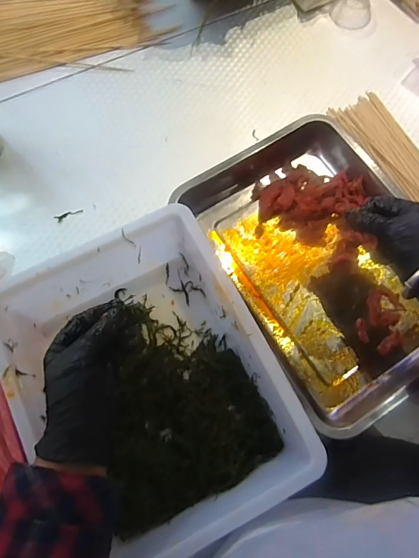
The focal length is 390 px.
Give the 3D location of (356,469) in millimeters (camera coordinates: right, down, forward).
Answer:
(159, 205, 413)

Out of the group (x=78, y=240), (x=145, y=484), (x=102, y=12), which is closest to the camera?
(x=145, y=484)

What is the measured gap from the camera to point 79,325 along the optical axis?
14.71 inches

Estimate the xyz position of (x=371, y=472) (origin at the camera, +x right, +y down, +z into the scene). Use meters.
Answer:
(0.173, 0.206, 0.409)

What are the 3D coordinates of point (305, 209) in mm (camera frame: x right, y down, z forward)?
(127, -91, 514)

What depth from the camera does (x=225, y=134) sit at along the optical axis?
22.47 inches

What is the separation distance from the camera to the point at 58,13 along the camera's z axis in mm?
636

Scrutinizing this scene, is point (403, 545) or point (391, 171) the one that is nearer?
point (403, 545)

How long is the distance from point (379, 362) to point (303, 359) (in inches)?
3.65

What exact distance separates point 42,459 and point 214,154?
430mm

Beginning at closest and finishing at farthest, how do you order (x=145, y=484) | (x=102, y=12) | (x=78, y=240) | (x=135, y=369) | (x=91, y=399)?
(x=91, y=399), (x=145, y=484), (x=135, y=369), (x=78, y=240), (x=102, y=12)

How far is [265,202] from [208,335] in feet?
0.623

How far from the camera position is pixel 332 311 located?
492 millimetres

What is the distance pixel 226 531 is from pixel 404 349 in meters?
0.294

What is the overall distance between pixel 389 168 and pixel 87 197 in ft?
1.373

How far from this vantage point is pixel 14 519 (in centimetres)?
29.1

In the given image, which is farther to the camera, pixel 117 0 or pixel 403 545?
pixel 117 0

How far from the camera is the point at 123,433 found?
1.443ft

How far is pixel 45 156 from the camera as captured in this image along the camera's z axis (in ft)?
1.874

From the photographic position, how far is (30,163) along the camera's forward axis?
1.849ft

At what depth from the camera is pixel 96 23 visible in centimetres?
62.6

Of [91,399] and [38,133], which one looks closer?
[91,399]

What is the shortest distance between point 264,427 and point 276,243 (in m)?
0.230
